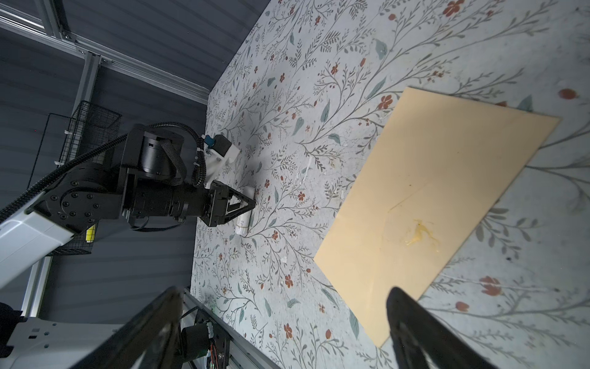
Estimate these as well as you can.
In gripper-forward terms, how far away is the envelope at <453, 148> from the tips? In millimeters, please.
About 105 mm.
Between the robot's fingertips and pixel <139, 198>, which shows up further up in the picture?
In the picture, pixel <139, 198> appears further up.
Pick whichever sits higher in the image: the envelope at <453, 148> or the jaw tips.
The envelope at <453, 148> is higher in the image.
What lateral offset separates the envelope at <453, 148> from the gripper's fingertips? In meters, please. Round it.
Probably 0.15 m right.
